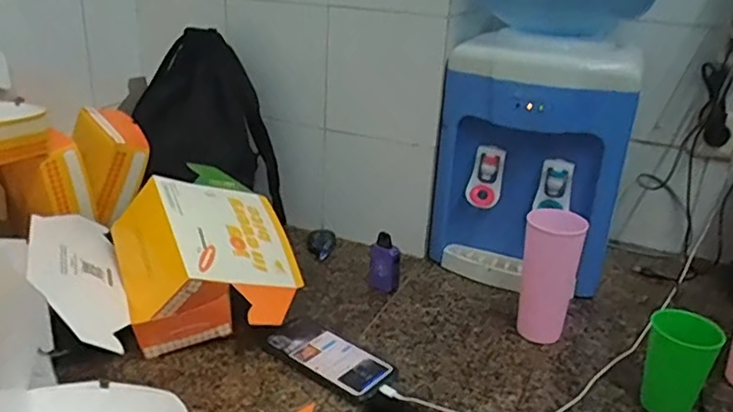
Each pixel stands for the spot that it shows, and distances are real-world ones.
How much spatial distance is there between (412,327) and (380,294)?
84 mm

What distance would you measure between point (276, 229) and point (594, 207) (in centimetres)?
47.7

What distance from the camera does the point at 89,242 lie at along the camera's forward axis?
0.813 m

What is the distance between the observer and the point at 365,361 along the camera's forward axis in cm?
73.8

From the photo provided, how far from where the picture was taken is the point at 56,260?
72.1cm

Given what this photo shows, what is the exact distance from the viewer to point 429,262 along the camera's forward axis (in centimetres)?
100.5

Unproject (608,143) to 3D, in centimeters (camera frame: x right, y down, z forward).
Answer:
(33.2, -8.6, 83.7)

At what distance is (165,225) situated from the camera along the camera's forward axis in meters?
0.757

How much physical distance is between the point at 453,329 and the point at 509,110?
1.033 feet

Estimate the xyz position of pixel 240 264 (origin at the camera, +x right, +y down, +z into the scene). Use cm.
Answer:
(-16.0, 7.5, 77.6)

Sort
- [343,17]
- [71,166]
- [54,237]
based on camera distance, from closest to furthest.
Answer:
[54,237], [71,166], [343,17]

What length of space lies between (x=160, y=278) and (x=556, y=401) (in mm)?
490

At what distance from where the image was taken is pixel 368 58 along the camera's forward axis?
0.955 metres

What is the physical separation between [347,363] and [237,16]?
63.0 cm

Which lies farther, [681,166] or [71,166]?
[681,166]

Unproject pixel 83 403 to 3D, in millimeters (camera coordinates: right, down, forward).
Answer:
(-234, 164, 503)

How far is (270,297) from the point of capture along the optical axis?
77.1cm

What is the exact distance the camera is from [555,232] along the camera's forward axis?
748 mm

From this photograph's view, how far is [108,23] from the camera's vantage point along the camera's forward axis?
1.036m

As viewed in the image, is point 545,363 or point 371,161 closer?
point 545,363

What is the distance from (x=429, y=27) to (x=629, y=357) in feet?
1.762

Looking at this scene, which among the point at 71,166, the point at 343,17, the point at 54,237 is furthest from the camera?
the point at 343,17

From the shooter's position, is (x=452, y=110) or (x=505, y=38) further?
(x=505, y=38)
